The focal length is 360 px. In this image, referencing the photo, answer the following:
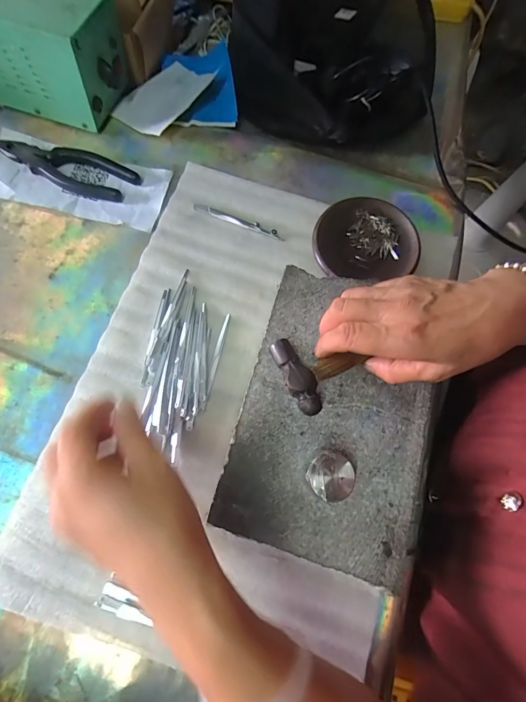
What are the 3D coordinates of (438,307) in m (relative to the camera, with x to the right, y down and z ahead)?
(0.121, -0.030, 0.250)

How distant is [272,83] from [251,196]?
0.14 metres

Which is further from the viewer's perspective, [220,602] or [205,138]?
[205,138]

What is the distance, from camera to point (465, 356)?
25.1 centimetres

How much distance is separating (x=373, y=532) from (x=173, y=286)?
0.966 feet

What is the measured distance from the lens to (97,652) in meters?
0.29

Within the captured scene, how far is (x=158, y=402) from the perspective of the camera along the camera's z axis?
33.8 cm

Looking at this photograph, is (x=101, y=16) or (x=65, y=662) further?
(x=101, y=16)

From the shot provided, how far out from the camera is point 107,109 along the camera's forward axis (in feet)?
1.43

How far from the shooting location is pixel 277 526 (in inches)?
10.66

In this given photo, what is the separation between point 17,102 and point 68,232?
0.605 ft

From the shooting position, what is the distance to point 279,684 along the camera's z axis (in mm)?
186

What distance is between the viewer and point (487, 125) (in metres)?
1.15

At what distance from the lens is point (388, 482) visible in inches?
11.20

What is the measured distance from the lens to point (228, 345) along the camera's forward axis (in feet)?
1.21

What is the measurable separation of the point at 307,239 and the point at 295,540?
30.1cm

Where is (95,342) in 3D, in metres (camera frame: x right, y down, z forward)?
(-0.168, -0.008, 0.360)

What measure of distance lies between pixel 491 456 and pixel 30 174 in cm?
53.8

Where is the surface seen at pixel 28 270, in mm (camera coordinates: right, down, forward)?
(-251, -87, 384)

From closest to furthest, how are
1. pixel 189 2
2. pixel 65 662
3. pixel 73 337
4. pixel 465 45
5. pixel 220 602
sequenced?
pixel 220 602, pixel 65 662, pixel 73 337, pixel 189 2, pixel 465 45

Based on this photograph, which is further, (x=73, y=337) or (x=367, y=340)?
(x=73, y=337)

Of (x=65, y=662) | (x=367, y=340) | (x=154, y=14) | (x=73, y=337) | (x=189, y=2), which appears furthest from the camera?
(x=189, y=2)

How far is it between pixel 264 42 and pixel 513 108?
1125mm
